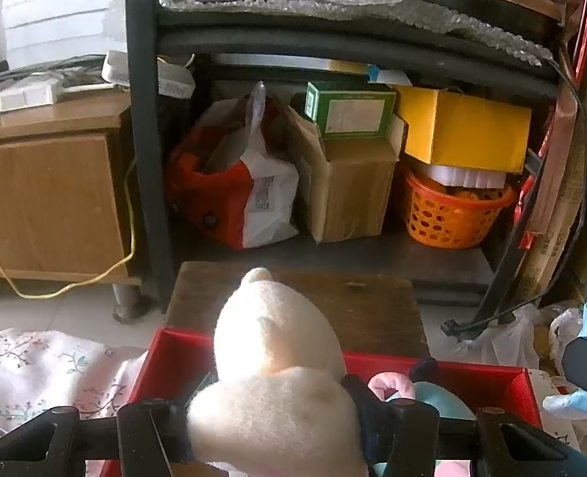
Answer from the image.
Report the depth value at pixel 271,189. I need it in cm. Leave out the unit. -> 64.2
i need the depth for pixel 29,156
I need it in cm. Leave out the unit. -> 48.7
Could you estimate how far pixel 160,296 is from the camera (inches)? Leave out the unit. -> 24.6
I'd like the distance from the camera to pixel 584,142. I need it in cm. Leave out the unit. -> 46.2
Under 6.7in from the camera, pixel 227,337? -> Yep.
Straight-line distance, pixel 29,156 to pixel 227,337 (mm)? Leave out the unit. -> 526
